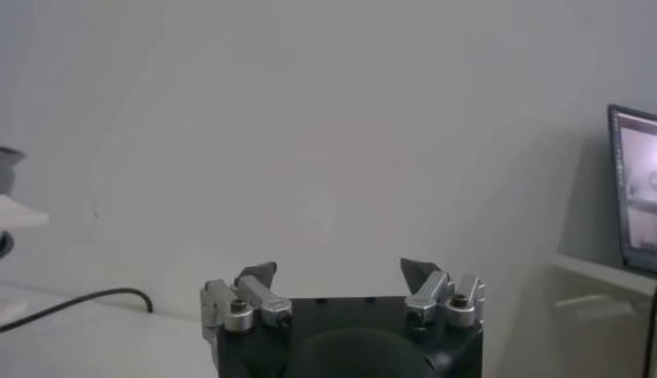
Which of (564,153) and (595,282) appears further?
(564,153)

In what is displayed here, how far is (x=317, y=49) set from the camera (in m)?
0.536

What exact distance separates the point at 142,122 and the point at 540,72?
0.666 metres

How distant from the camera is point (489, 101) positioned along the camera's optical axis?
0.580 metres

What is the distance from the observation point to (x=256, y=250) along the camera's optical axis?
1.776 ft

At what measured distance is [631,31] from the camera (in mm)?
613

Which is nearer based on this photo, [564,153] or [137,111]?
[137,111]

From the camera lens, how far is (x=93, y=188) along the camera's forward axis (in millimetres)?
511

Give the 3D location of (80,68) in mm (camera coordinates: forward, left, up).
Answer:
(493, 368, 182)

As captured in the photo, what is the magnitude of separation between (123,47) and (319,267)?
445mm

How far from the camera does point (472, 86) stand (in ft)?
1.887

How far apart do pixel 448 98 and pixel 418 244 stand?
252 millimetres

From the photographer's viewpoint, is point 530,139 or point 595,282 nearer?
point 595,282

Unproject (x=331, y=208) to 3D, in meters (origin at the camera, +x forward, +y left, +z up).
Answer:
(0.554, 0.002, -0.024)

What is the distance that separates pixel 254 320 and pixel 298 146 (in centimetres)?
41.8

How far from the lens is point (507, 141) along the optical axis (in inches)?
23.11

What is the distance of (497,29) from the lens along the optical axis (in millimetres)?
582

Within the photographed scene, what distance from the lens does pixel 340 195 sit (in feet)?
1.819

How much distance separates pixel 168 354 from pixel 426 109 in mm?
517

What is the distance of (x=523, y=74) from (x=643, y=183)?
10.18 inches

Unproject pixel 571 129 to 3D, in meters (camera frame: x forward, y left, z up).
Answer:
(0.602, -0.427, 0.112)
